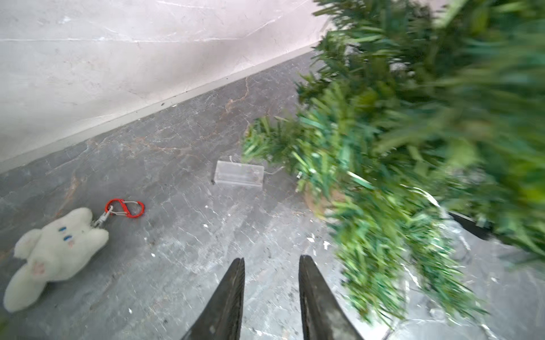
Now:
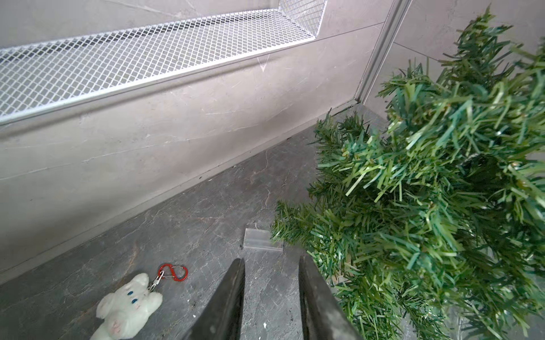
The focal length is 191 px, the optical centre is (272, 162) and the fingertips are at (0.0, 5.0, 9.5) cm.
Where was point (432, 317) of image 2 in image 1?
[434, 248]
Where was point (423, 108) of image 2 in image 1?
out of view
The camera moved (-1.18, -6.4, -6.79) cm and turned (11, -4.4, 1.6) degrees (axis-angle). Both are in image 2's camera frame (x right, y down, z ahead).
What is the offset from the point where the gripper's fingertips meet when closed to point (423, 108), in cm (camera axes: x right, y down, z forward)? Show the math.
Same point in image 1: out of view, so can't triangulate
Depth ≈ 11.8 cm
Right of the camera ≈ 9.4 cm
Down from the camera ≈ -3.2 cm
Offset = (right, down, depth) - fingertips = (9.4, -3.2, 11.8) - (0.0, 5.0, 9.5) = (9.4, -8.2, 2.3) cm
Between the fingers? no
